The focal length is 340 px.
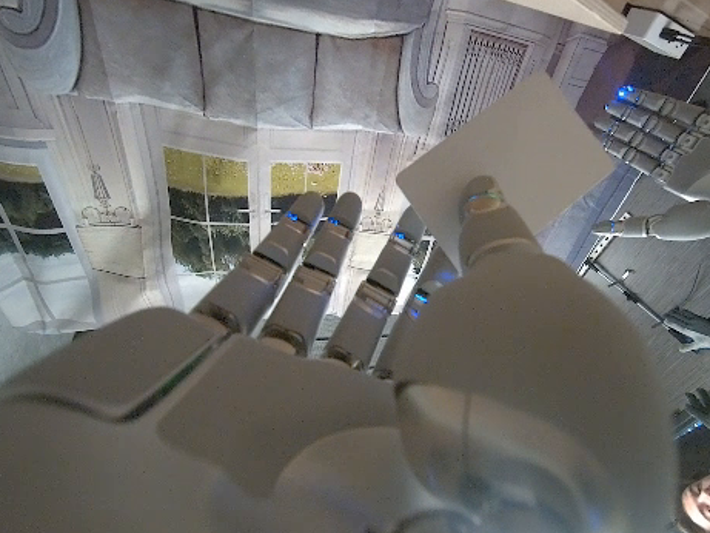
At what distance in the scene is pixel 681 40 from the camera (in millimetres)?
674

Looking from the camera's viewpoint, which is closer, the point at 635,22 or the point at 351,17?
the point at 351,17

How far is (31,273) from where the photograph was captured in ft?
2.549

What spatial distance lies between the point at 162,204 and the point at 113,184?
83 millimetres

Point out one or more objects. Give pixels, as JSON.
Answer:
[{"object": "card", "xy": [513, 145]}]

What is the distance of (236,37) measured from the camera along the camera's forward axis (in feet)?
1.924

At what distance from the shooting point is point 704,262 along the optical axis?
157.4cm

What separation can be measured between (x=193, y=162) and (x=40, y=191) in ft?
0.853

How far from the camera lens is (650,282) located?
1842mm

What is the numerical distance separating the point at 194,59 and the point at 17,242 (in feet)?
1.585

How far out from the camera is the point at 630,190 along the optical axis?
1.001 m

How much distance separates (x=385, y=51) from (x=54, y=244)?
73.2 centimetres

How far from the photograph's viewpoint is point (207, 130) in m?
0.662

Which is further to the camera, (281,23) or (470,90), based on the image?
(470,90)

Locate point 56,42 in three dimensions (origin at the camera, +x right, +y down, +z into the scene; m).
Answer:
(-0.429, -0.300, 0.563)

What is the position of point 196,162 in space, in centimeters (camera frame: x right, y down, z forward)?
(-29.1, -17.8, 68.6)

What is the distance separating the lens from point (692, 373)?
1.650m

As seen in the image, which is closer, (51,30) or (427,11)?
(51,30)
